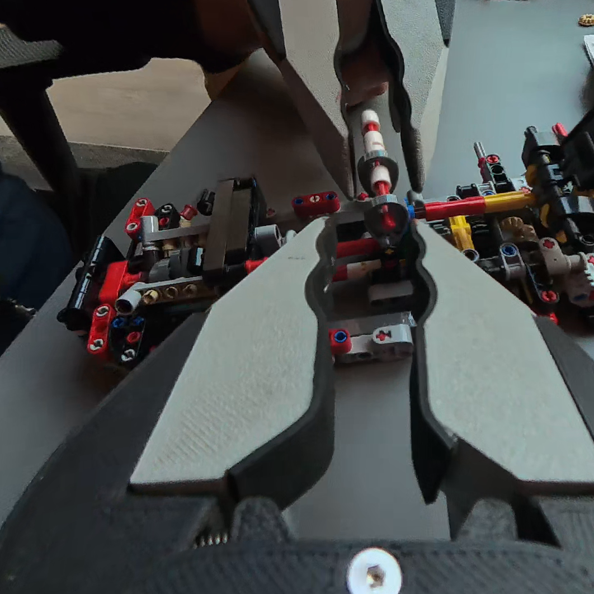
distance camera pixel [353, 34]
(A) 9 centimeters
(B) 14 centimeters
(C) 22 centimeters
C
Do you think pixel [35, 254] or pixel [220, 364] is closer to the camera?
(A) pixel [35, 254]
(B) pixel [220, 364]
B
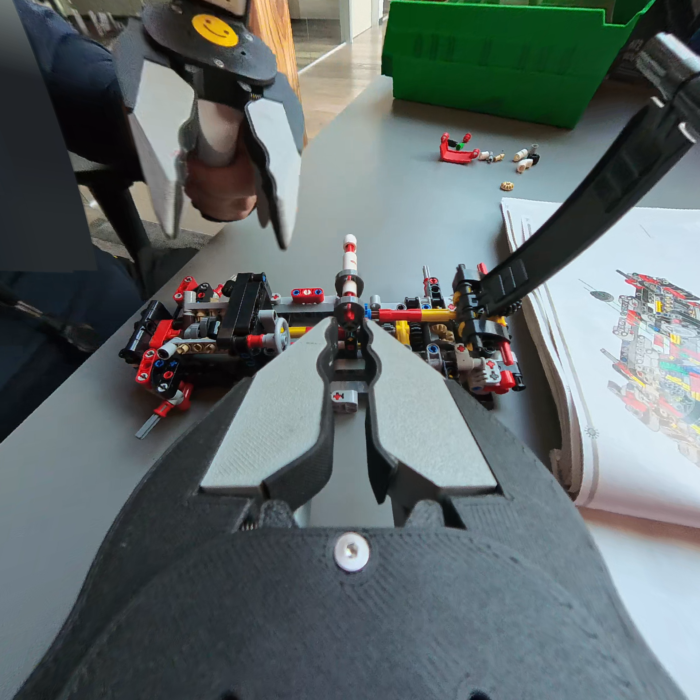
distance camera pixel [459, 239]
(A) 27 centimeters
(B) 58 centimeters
A
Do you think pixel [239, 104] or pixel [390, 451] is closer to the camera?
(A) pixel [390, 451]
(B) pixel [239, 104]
A
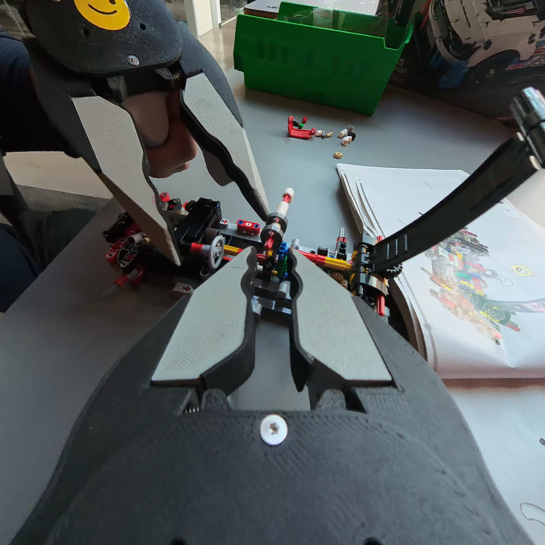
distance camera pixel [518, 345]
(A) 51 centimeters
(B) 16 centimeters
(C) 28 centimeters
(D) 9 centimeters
B
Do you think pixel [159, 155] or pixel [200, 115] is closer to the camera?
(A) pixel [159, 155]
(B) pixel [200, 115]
B
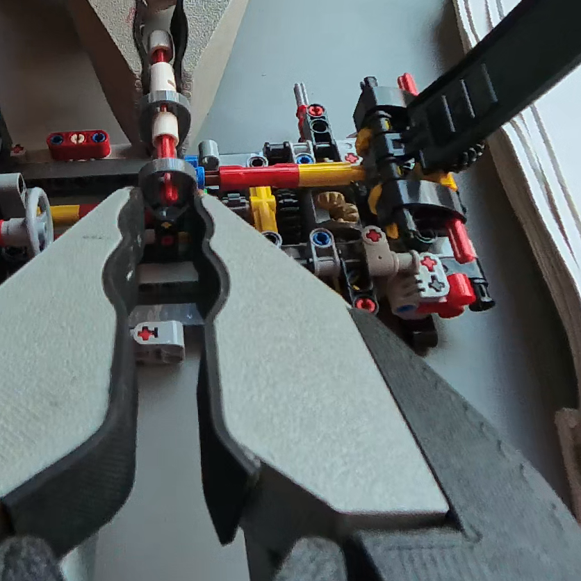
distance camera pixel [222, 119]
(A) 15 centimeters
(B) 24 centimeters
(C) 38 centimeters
B
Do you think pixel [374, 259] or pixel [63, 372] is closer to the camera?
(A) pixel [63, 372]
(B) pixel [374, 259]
A
